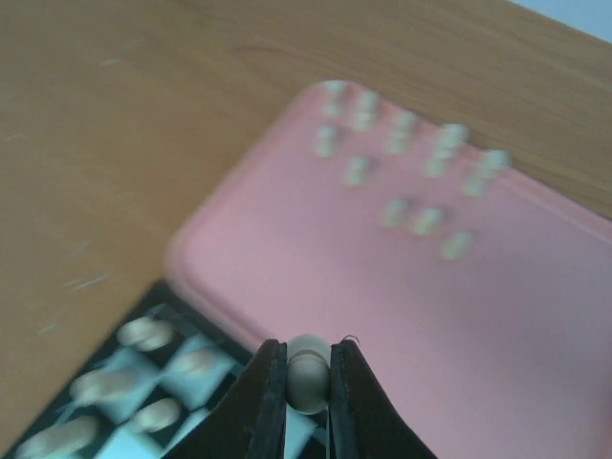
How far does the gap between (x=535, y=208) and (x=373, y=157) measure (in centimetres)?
13.2

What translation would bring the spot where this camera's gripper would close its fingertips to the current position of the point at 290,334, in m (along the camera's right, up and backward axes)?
(-0.012, -0.039, -0.163)

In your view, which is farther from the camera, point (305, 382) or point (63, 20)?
point (63, 20)

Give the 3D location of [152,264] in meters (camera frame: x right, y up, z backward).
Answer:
(-0.115, -0.027, -0.279)

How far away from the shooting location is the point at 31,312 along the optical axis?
0.266 metres

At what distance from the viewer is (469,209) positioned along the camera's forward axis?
28.9 cm

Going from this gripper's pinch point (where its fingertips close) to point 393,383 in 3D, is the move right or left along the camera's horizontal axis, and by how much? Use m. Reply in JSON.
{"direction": "right", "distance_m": 0.056}

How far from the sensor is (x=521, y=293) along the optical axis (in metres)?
0.265

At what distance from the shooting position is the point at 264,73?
0.345 metres

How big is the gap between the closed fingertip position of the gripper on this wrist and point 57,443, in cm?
18.1

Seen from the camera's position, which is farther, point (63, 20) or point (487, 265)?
point (63, 20)

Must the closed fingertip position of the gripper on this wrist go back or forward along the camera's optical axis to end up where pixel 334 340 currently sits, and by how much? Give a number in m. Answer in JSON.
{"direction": "forward", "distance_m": 0.160}

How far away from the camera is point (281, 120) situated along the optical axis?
0.325 meters

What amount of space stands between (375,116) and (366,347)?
0.189 metres

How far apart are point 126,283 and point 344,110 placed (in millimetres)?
223

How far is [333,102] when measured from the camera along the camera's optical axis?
0.323 meters

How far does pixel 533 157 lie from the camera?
12.16 inches

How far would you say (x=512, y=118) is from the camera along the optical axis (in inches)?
12.71

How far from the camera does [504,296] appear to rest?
0.264 metres

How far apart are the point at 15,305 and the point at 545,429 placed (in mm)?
370

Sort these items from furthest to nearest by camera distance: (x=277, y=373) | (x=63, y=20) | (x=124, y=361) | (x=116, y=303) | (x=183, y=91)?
1. (x=63, y=20)
2. (x=183, y=91)
3. (x=116, y=303)
4. (x=124, y=361)
5. (x=277, y=373)

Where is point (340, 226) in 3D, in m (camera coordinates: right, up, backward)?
(0.026, 0.002, -0.286)

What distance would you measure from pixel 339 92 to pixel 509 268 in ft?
0.640

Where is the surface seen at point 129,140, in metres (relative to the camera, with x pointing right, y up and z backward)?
(-0.152, 0.076, -0.319)

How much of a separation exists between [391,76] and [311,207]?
0.152 metres

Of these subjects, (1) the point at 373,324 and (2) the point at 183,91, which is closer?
(1) the point at 373,324

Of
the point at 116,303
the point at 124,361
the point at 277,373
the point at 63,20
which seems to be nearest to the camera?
the point at 277,373
